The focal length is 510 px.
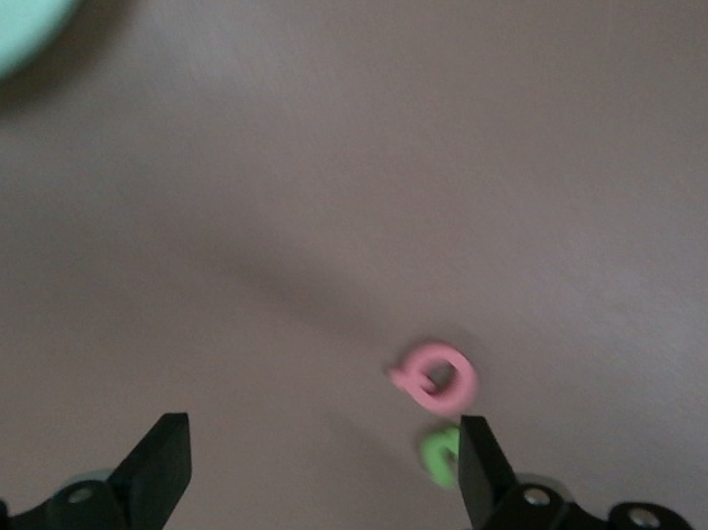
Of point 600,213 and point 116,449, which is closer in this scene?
point 600,213

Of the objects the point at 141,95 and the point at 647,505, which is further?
the point at 141,95

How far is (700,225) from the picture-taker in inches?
9.15

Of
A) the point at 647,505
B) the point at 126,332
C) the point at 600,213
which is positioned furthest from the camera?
the point at 126,332

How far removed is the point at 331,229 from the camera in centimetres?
24.5

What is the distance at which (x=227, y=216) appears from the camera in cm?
24.7

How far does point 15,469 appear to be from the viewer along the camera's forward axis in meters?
0.271

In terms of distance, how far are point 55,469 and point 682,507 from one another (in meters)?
0.321

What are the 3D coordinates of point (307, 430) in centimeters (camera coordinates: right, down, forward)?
(-2.3, 8.3, 25.7)

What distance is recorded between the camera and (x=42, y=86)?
0.246 meters

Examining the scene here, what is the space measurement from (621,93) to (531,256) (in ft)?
0.277

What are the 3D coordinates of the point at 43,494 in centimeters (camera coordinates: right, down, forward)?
(-16.6, 12.3, 27.2)

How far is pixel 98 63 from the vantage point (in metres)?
0.242

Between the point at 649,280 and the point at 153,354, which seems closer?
the point at 649,280

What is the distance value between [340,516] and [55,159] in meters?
0.231

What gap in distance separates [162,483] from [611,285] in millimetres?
208

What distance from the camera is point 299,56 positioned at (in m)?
0.236

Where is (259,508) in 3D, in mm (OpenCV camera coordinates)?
(-49, 126, 264)

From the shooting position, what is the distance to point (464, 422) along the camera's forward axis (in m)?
0.145

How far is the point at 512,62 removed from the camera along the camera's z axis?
0.230 metres

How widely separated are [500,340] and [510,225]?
0.056 meters

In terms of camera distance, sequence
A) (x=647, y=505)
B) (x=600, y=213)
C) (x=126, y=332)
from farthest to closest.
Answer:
1. (x=126, y=332)
2. (x=600, y=213)
3. (x=647, y=505)
